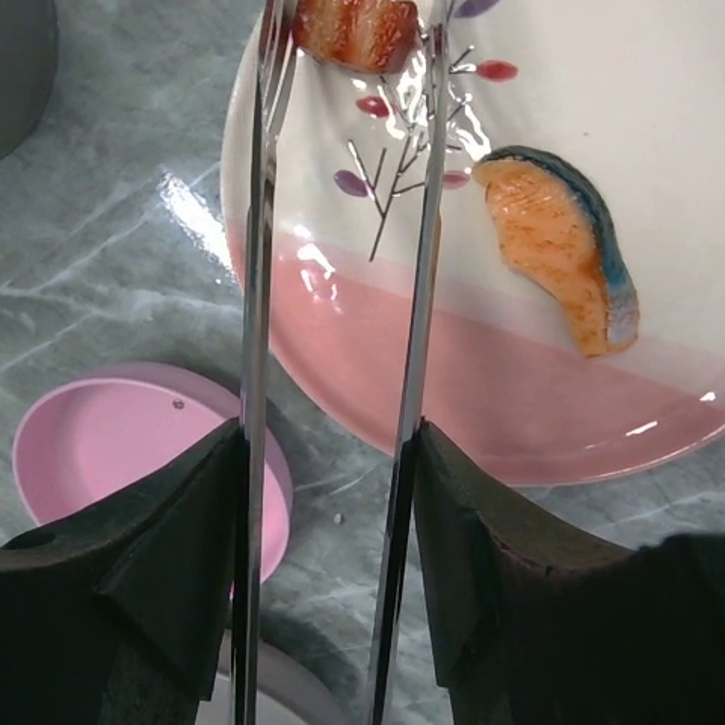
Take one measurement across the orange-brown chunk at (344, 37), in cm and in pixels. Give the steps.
Actual size ≈ 3.8 cm
Edges: (296, 37), (416, 37)
Size in the image = 416 − 296 = 120 px
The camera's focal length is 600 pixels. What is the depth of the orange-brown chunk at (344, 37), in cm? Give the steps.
Distance from the camera = focal length × actual size ÷ size in the image = 600 × 3.8 ÷ 120 = 19.0 cm
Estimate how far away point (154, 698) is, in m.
0.082
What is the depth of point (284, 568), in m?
0.266
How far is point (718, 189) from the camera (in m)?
0.188
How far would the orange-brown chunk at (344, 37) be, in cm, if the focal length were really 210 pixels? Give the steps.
Distance from the camera = focal length × actual size ÷ size in the image = 210 × 3.8 ÷ 120 = 6.7 cm
